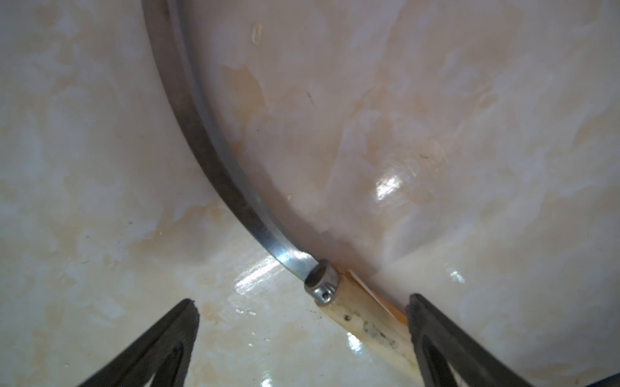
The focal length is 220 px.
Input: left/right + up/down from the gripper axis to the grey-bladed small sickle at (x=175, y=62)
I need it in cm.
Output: 5.0 cm left, 9.1 cm up
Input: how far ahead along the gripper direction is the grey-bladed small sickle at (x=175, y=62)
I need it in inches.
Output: about 1.2 in
